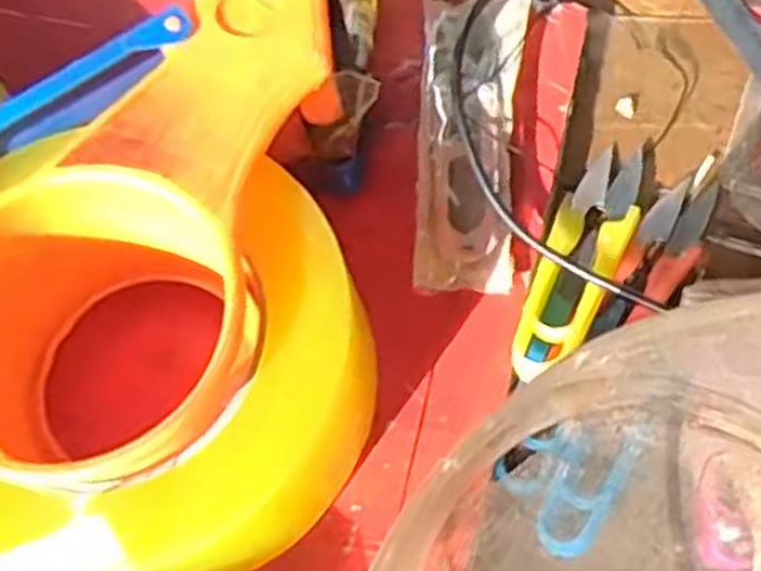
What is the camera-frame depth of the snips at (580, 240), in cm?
26.9
